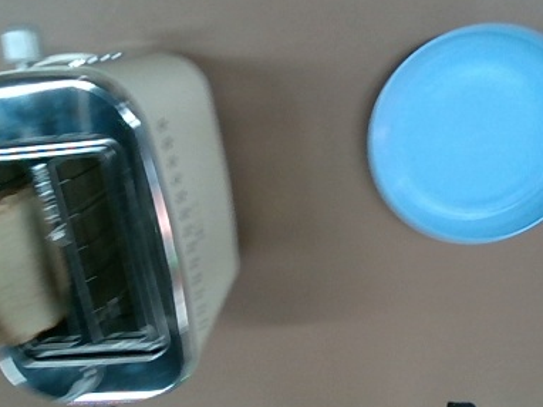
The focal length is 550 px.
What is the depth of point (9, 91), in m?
0.342
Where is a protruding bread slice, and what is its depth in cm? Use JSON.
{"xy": [6, 272], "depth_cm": 35.7}
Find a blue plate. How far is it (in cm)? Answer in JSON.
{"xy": [482, 130], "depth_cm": 50.8}
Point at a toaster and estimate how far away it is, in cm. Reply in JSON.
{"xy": [113, 140], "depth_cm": 34.9}
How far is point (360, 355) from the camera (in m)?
0.607
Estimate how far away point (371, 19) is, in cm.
48.9
